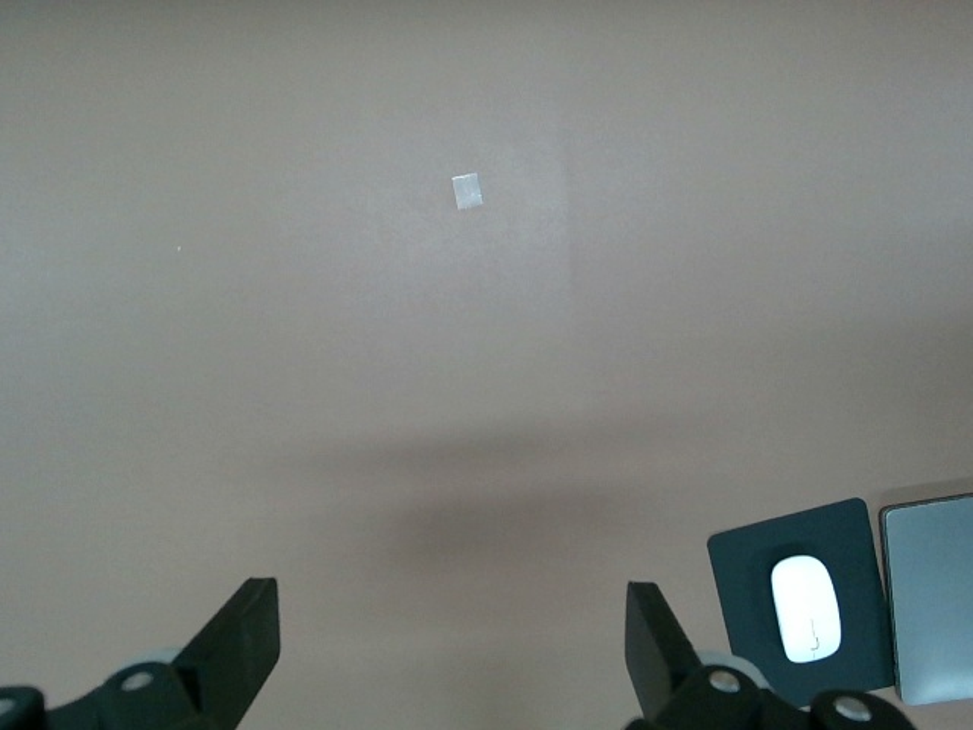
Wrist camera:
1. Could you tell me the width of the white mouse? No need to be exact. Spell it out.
six centimetres
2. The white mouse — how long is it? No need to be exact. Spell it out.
eleven centimetres
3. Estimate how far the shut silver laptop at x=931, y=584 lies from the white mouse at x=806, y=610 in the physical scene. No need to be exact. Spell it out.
thirteen centimetres
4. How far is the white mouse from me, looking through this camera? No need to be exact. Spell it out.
fifty-seven centimetres
